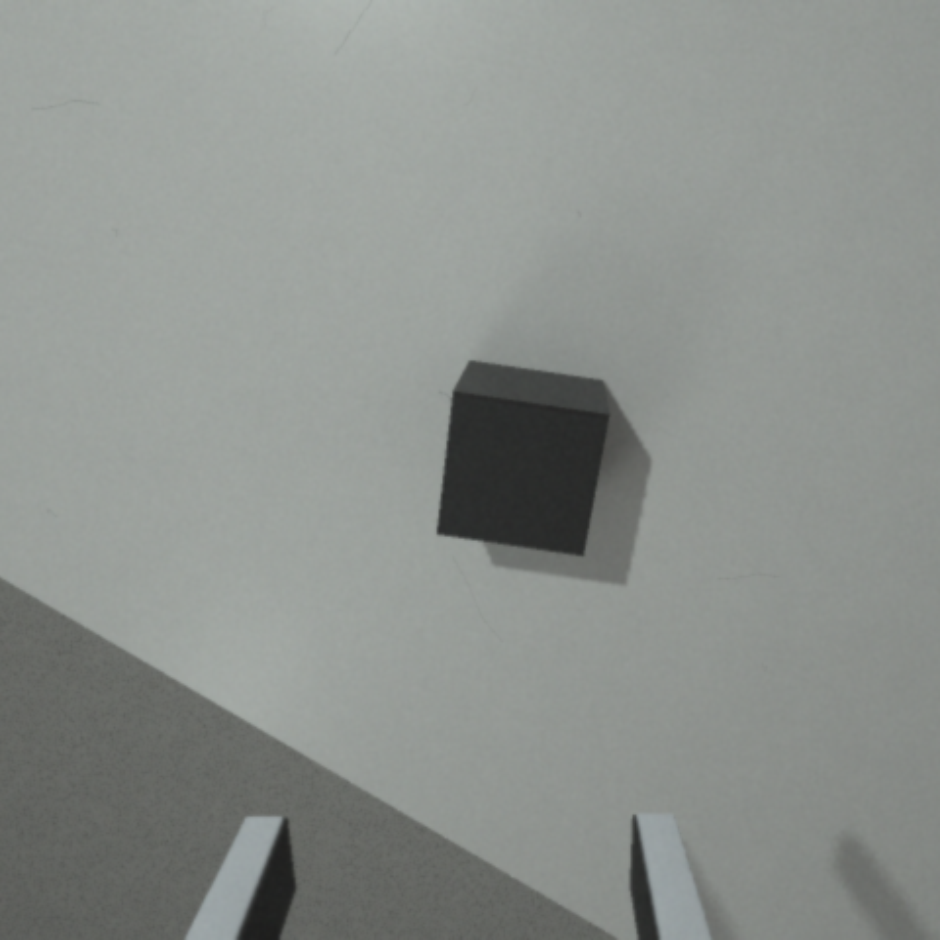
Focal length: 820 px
Q: How far left or right should I steer the arm to line up with the surface at x=829, y=672?
A: 0.15 meters to the right
Q: How far left or right should I steer the arm to line up with the cube?
A: 0.01 meters to the right
Q: How far left or right should I steer the arm to line up with the surface at x=81, y=347?
A: 0.17 meters to the left
Q: Robot, how far up or down in your own frame do you need to shift to line up with the cube?
A: 0.01 meters up
